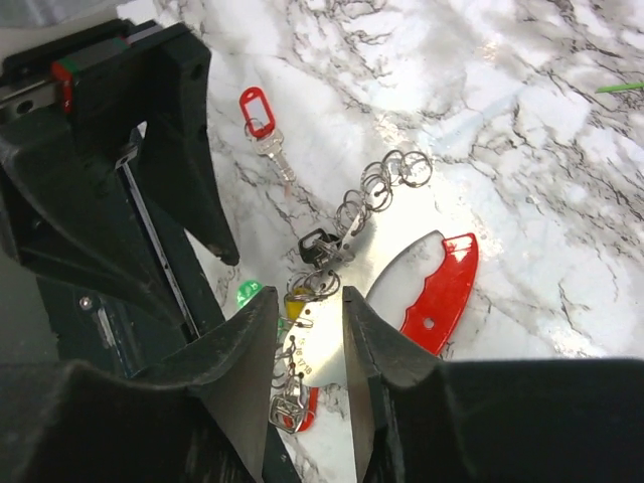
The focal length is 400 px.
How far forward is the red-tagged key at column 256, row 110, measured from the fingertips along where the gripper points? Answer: I'd say 8.1 in.
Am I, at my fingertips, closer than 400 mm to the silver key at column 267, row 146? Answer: yes
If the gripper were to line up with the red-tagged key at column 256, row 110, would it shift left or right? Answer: Pretty sure it's left.
